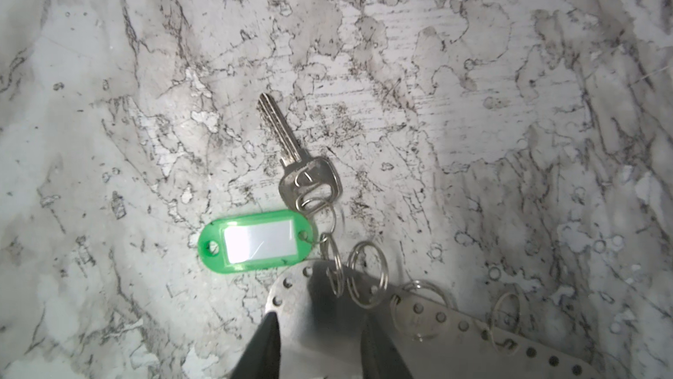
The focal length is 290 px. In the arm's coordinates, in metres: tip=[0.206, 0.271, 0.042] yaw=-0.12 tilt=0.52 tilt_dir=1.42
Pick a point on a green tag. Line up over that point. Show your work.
Green tag: at (255, 241)
Going straight down, the gripper lands at: (317, 293)
Offset right in the picture ≈ -0.026 m
Offset up in the picture ≈ 0.022 m
Picture right, in the arm's axes = (cos(yaw), sin(yaw)) = (cos(-0.12), sin(-0.12)) = (0.993, -0.120)
Picture up, in the arm's axes = (-sin(yaw), cos(yaw)) = (0.120, 0.993)
Move = offset right × picture right + offset up × picture up = -0.026 × (0.993, -0.120) + 0.022 × (0.120, 0.993) = (-0.023, 0.025) m
Goal = tip + move = (0.206, 0.271) + (-0.023, 0.025) = (0.183, 0.296) m
Length of the move = √((-0.023)² + 0.025²) = 0.034 m
Lined up before the move (within 0.02 m)? 0.034 ≥ 0.02, so no
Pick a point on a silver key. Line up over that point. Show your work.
Silver key: at (296, 157)
Going straight down, the gripper lands at: (317, 293)
Offset right in the picture ≈ -0.009 m
Offset up in the picture ≈ 0.055 m
Picture right, in the arm's axes = (cos(yaw), sin(yaw)) = (cos(-0.12), sin(-0.12)) = (0.993, -0.120)
Picture up, in the arm's axes = (-sin(yaw), cos(yaw)) = (0.120, 0.993)
Move = offset right × picture right + offset up × picture up = -0.009 × (0.993, -0.120) + 0.055 × (0.120, 0.993) = (-0.002, 0.056) m
Goal = tip + move = (0.206, 0.271) + (-0.002, 0.056) = (0.204, 0.327) m
Length of the move = √((-0.002)² + 0.056²) = 0.056 m
Lined up before the move (within 0.02 m)? 0.056 ≥ 0.02, so no
